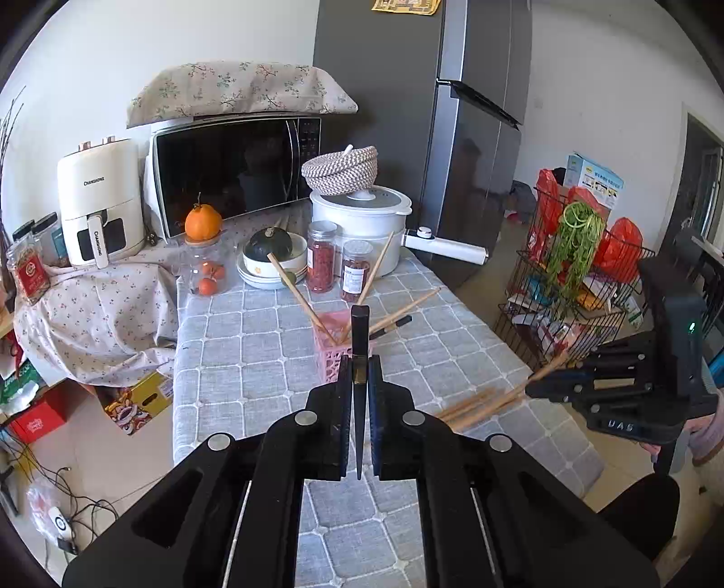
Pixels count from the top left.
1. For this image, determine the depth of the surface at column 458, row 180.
0.743 m.
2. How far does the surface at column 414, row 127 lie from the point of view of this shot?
About 0.679 m from the camera.
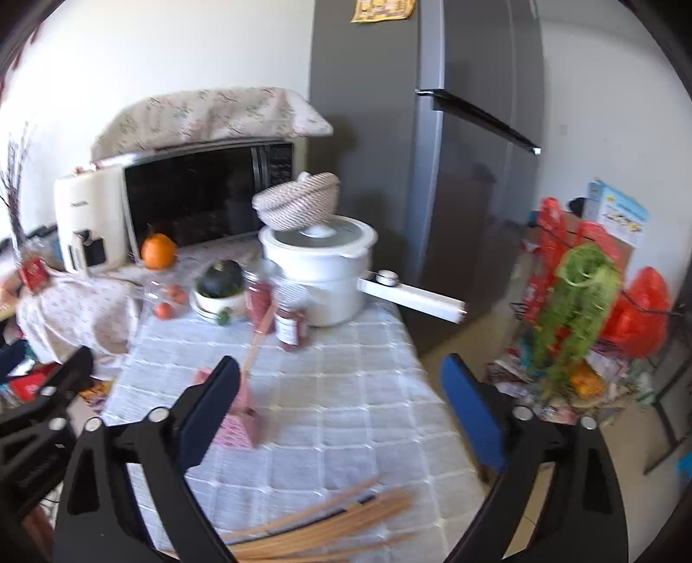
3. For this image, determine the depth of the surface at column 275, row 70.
0.729 m.
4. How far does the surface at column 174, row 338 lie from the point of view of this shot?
About 0.488 m from the camera.
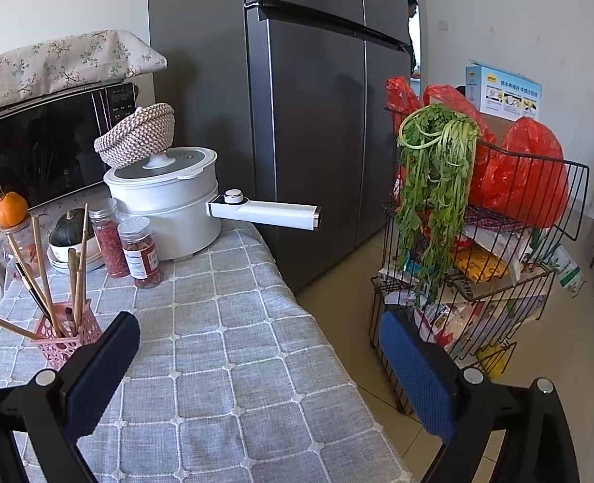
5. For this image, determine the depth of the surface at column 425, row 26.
2.051 m.
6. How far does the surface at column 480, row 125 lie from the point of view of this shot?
About 0.296 m from the camera.
